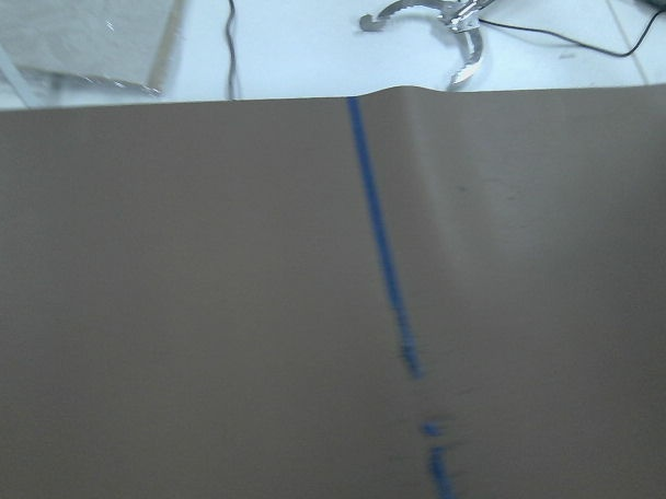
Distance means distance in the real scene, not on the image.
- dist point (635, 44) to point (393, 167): 484 mm.
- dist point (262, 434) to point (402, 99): 304 mm.
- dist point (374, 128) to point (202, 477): 299 mm.
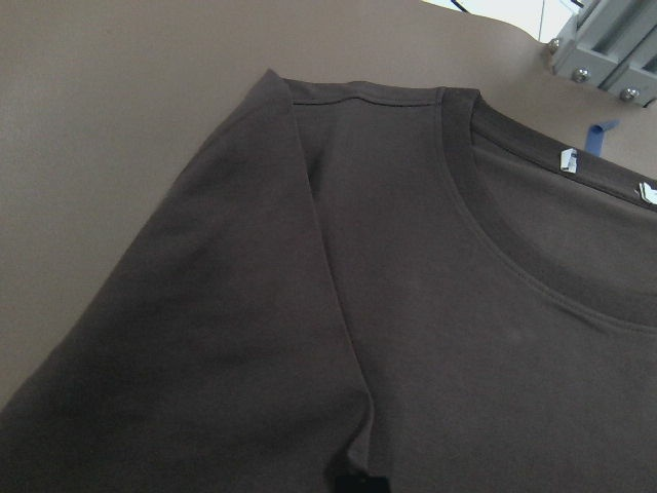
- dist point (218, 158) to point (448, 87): 143 mm.
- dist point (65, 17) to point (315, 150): 154 mm.
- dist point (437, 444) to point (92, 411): 134 mm.
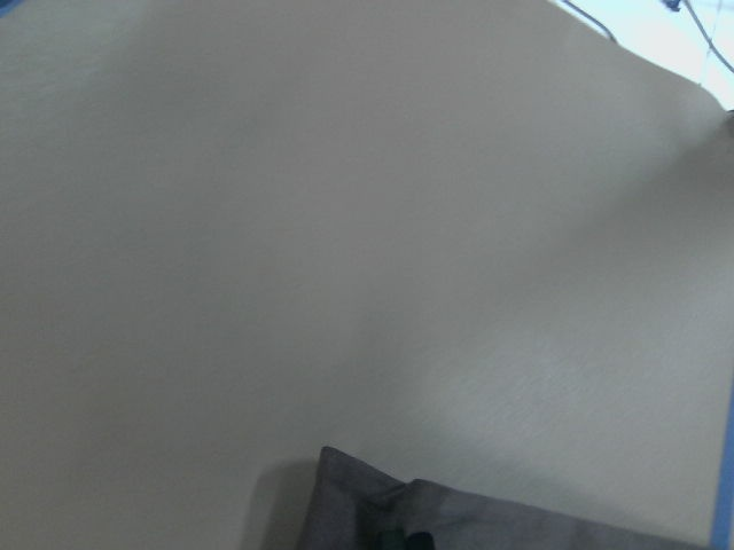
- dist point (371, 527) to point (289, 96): 198 mm.
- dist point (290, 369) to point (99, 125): 136 mm.
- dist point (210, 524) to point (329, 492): 42 mm.
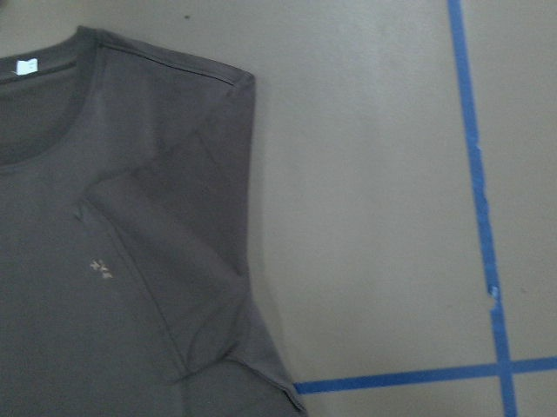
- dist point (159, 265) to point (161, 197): 57 mm.
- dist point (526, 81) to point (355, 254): 188 mm.
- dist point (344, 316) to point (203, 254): 124 mm.
